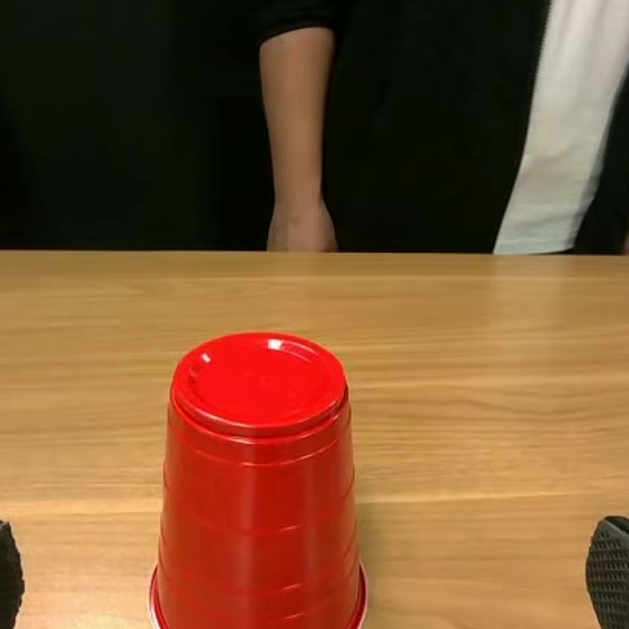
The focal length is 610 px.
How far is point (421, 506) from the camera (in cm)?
31.8
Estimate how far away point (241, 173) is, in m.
0.691
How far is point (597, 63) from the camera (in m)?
0.591
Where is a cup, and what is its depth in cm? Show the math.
Pixel: (256, 591)
Edges: (164, 510), (353, 510)
Apparent span = 353 - 164 = 189 px
Actual span ≈ 7.0 cm
Distance from the camera = focal length * actual span / apparent span = 610 * 7.0 / 189 = 22.6 cm
